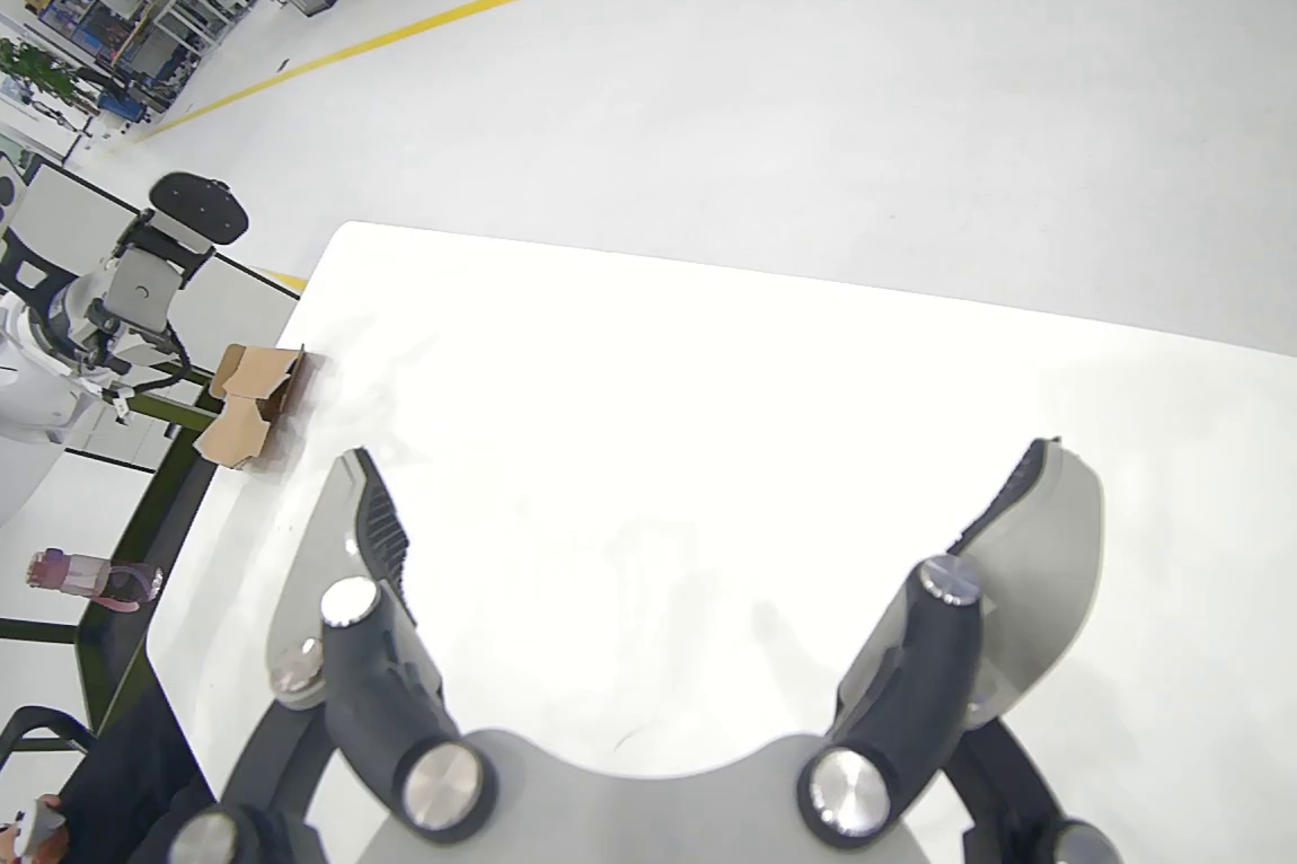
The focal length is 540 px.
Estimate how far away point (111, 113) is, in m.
4.186
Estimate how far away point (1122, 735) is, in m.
0.201
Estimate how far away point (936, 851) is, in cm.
21.8
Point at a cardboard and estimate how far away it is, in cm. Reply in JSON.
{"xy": [252, 379], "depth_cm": 61.9}
